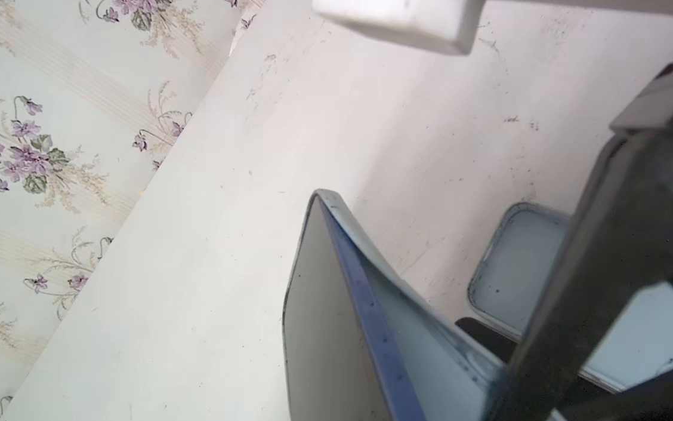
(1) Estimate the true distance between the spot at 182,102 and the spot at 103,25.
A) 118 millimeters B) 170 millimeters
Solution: A
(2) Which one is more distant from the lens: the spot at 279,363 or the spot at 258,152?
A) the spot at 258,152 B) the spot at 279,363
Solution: A
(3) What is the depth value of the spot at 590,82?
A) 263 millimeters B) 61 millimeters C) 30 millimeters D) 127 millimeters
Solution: A
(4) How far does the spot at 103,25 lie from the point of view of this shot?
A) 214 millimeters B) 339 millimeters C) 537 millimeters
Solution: C
